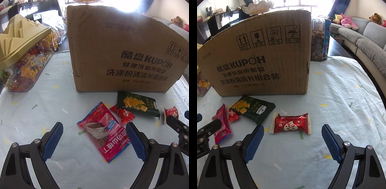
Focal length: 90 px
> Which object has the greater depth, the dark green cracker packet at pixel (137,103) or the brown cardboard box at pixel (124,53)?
That would be the dark green cracker packet.
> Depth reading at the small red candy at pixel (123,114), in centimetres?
About 13.4 centimeters from the camera.
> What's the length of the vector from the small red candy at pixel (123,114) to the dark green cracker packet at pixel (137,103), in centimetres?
roughly 3.3 centimeters
